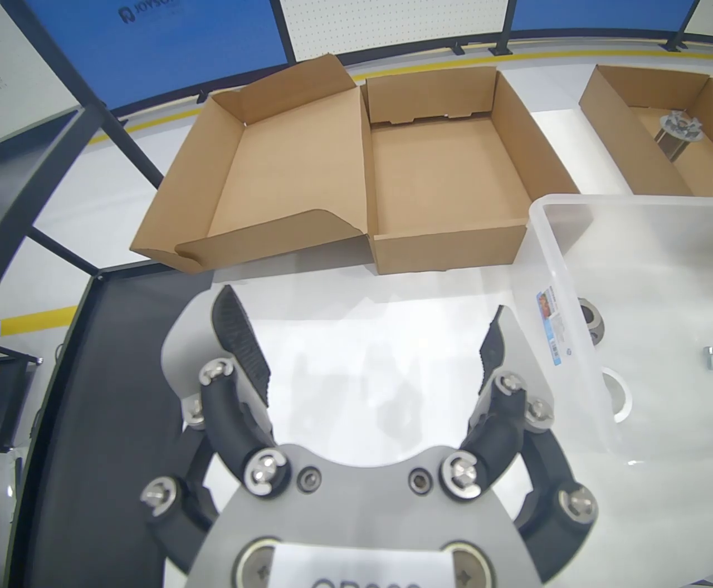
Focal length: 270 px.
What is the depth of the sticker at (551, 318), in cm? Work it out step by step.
Actual span ~ 4.8 cm
Edge pixels: (544, 290), (561, 353)
Apparent span = sqrt((561 - 544)**2 + (353 - 290)**2) = 65 px
Depth = focal length * actual span / apparent span = 270 * 4.8 / 65 = 19.9 cm
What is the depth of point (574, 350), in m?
0.165
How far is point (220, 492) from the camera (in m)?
0.220
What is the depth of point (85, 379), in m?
0.497
